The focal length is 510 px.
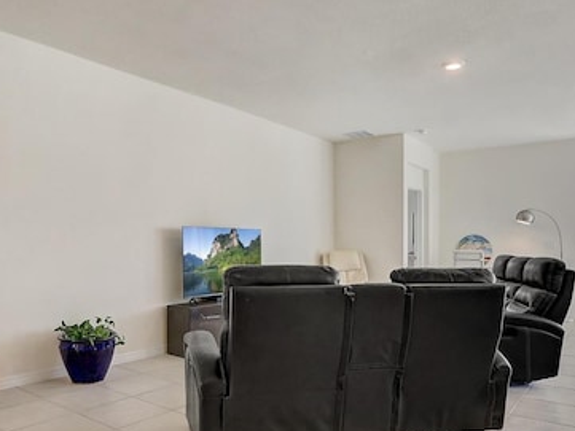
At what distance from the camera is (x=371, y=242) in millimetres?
7578

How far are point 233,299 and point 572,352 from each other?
459 cm

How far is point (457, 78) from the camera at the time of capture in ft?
16.3

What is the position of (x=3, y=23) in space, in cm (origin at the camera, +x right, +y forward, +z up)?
(-207, 359, 140)

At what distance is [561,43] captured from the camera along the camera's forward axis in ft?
13.5

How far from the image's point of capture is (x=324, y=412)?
106 inches

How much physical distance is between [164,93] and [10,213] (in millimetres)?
2015

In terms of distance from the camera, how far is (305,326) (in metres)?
2.59

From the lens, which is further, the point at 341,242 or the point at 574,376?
the point at 341,242

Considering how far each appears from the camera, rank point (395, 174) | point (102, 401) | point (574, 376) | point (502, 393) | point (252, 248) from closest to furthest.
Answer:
point (502, 393)
point (102, 401)
point (574, 376)
point (252, 248)
point (395, 174)

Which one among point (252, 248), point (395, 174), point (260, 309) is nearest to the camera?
point (260, 309)

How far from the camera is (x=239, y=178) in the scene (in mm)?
6092

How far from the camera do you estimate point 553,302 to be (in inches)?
179

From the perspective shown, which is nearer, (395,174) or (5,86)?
(5,86)

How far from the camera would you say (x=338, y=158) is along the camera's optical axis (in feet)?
26.3

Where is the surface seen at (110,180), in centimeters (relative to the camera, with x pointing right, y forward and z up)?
(-162, 452, 32)

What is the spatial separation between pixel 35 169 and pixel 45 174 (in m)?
0.09

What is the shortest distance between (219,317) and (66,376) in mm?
1590

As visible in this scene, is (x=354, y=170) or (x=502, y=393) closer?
(x=502, y=393)

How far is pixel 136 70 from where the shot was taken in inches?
182

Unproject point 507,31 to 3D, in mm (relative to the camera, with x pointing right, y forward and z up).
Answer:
(1597, 3859, 1348)

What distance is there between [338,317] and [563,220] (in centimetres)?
661

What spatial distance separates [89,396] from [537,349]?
352 cm
